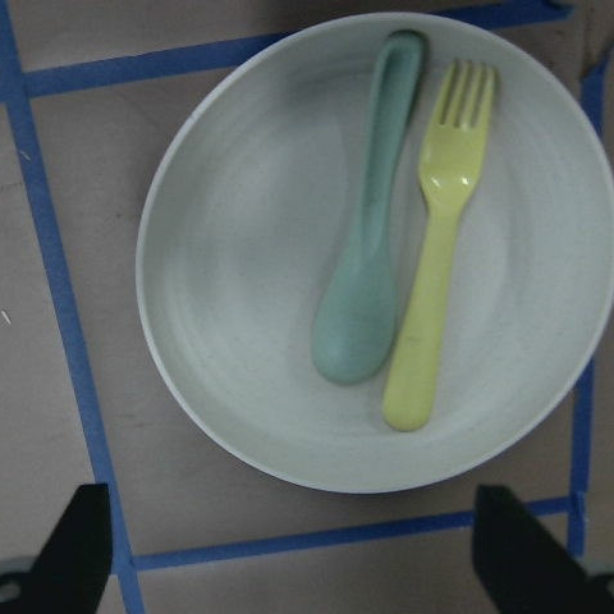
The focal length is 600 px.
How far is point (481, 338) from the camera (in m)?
0.28
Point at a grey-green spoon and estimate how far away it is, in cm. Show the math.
Position in the image: (356, 320)
Edge pixels: (343, 383), (413, 33)
Apparent size = √((413 - 343)² + (383 - 33)²) = 357 px
Real size ≈ 15.0 cm
Distance = focal length · real size / apparent size = 600 · 15.0 / 357 = 25.2 cm
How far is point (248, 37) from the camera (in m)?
0.25
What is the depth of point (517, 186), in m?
0.26
